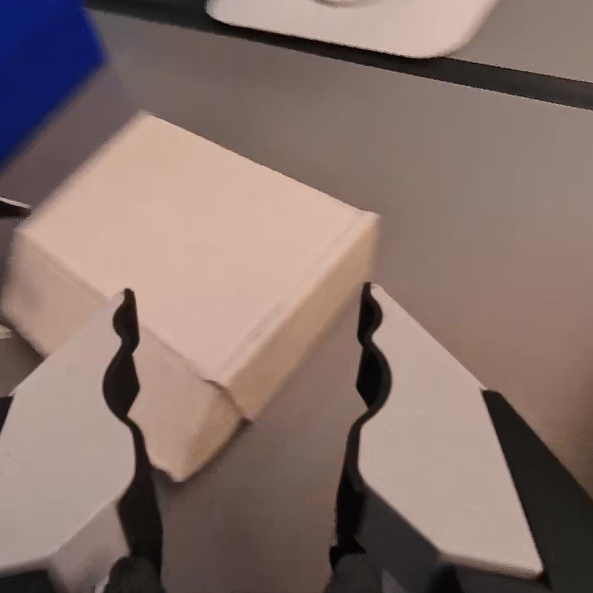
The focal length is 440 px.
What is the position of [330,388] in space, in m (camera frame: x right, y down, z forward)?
(0.014, 0.047, 0.219)

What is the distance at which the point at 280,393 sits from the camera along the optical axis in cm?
22.1

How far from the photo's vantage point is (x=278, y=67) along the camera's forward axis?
0.357 metres

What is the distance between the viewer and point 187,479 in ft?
0.667

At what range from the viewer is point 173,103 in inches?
13.95

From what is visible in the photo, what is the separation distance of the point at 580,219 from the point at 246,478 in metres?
0.218

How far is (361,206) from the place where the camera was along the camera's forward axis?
0.276 m

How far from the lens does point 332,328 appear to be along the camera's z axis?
0.776 ft

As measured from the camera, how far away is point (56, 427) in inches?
3.00

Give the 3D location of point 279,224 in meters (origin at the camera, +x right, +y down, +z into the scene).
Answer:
(-0.010, -0.032, 0.207)

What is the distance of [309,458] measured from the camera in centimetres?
20.3

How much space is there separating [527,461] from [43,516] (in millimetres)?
80

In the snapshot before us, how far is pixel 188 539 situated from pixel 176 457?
40mm

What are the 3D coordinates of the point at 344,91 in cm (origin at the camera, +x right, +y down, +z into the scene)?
(3.0, -14.5, 33.2)

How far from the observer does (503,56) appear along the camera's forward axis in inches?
12.88

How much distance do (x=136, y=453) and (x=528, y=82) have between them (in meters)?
0.337
